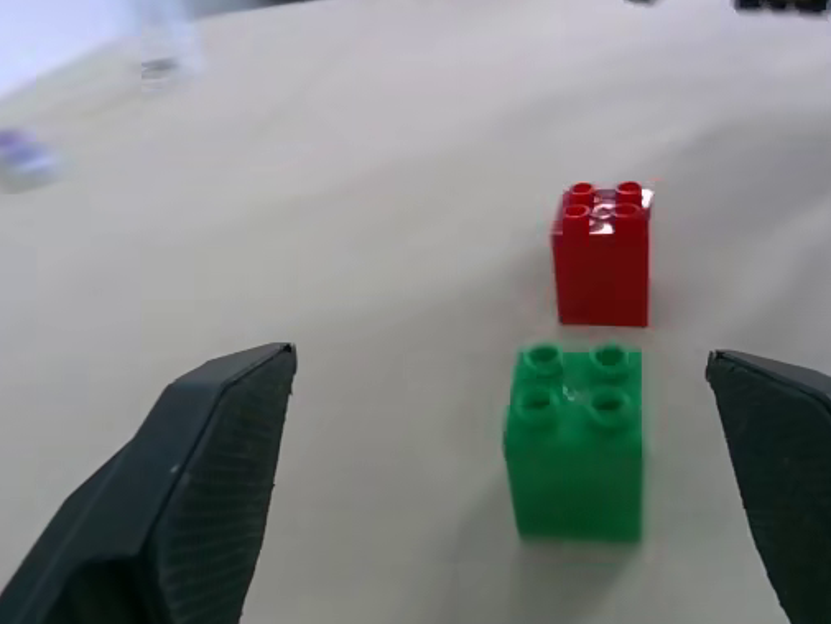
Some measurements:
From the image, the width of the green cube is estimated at 3.1 centimetres.
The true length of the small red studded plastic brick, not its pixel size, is 5.0 centimetres.
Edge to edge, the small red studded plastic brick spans 3.3 centimetres.
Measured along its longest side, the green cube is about 4.8 centimetres.
